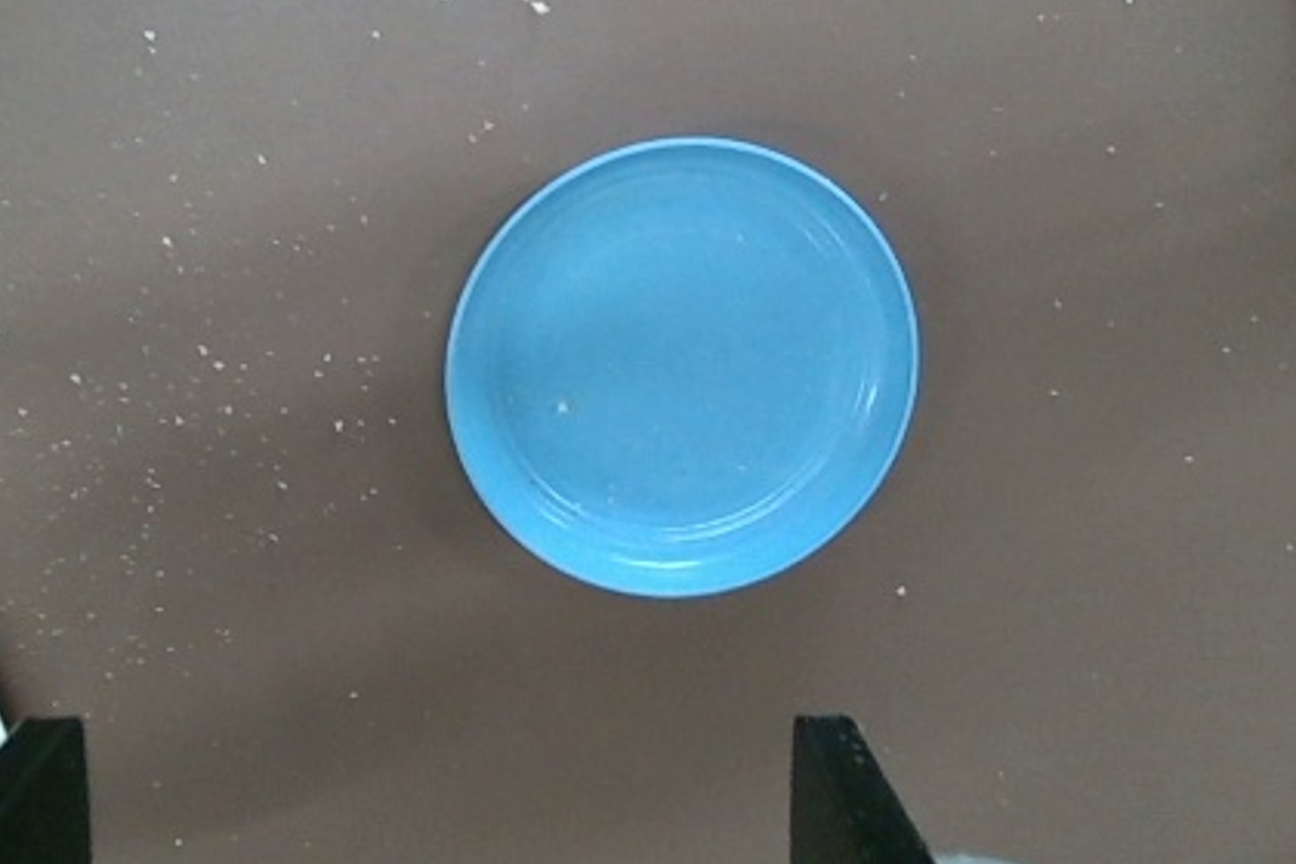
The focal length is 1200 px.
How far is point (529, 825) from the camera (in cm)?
56.0
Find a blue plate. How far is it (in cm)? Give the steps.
Location: (683, 347)
Edge pixels: (448, 367), (918, 367)
Size in the image = 918 - 448 = 470 px
Actual size ≈ 19.7 cm
Distance from the camera = focal length × actual size / size in the image = 1200 × 19.7 / 470 = 50.3 cm
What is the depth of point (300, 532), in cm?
52.0
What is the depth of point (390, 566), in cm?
52.6
